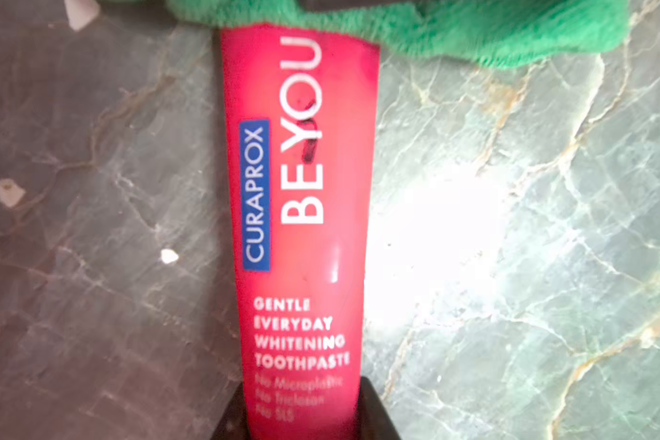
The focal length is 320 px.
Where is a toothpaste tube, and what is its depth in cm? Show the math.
Position in the image: (297, 225)
Endpoints: (235, 262), (364, 262)
Size in the image = 364 - 235 = 129 px
True size ≈ 3.1 cm
Depth = focal length * true size / size in the image = 320 * 3.1 / 129 = 7.7 cm
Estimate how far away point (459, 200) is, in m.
0.097
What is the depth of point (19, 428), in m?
0.093
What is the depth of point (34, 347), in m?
0.091
